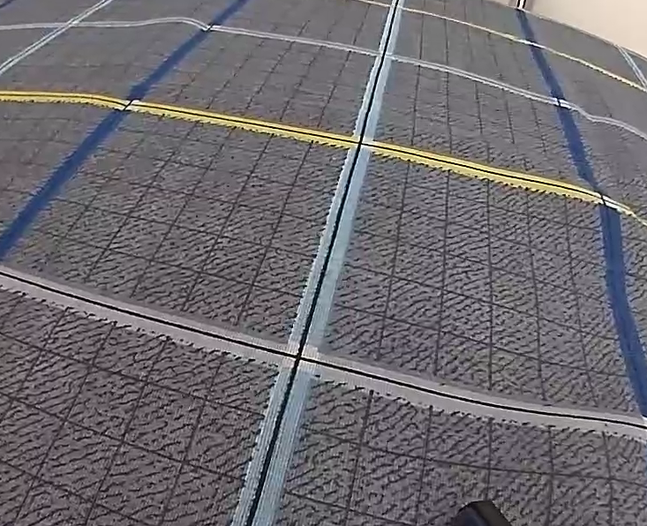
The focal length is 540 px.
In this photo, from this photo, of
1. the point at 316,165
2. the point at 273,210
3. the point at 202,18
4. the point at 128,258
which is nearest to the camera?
the point at 128,258

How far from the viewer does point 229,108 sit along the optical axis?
234 mm

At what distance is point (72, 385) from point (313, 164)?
0.12 m

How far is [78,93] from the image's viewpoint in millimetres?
238

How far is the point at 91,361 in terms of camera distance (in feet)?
0.43

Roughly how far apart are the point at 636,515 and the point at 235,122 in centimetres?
20.3

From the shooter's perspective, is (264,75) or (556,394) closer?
(556,394)

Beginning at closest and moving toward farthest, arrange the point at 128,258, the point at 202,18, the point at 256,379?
the point at 256,379 < the point at 128,258 < the point at 202,18

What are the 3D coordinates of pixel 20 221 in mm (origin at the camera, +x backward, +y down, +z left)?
(-168, -17, 103)

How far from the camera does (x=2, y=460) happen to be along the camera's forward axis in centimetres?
10.7

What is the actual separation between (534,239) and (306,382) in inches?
4.24

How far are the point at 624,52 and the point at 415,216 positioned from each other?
39.4 cm

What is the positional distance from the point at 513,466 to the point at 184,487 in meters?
0.08

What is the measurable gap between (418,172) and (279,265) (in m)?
0.08

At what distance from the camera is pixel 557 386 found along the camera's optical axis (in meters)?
0.14

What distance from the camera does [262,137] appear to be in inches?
8.58

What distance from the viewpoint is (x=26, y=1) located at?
370 millimetres

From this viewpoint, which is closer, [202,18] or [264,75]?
[264,75]

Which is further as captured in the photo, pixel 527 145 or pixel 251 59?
pixel 251 59

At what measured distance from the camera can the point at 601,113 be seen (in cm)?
29.6

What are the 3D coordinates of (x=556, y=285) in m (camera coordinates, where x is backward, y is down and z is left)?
(-0.176, 0.005, -0.081)

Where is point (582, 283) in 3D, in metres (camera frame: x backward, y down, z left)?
(-0.179, 0.004, -0.093)

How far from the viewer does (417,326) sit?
0.15 meters
